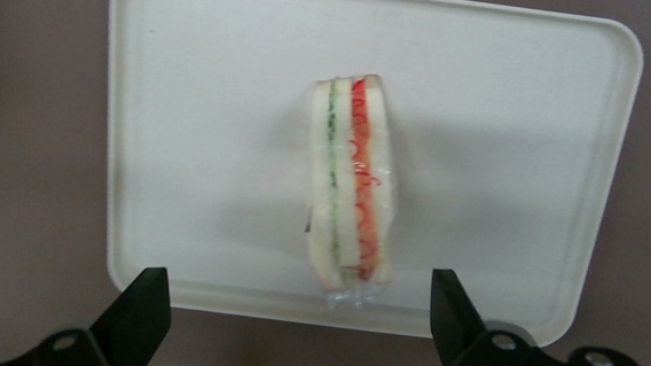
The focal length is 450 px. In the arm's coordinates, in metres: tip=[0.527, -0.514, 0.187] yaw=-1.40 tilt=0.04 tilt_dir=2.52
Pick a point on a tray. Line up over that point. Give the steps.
Tray: at (195, 59)
Where the gripper would land: (322, 177)
Gap right in the image ≈ -0.096 m
Gap up in the image ≈ 0.073 m
Image right, in the arm's axes = (cos(yaw), sin(yaw)) = (cos(-1.40), sin(-1.40)) = (0.170, -0.985)
Image up, in the arm's axes = (-sin(yaw), cos(yaw)) = (0.985, 0.170)
Move = gap right × image right + gap up × image up = -0.096 × (0.170, -0.985) + 0.073 × (0.985, 0.170) = (0.056, 0.107) m
Target = tip + move = (0.527, -0.514) + (0.056, 0.107) = (0.583, -0.407) m
Length of the move = √(0.056² + 0.107²) = 0.121 m
Lined up before moving (within 0.02 m)? 0.121 ≥ 0.02, so no
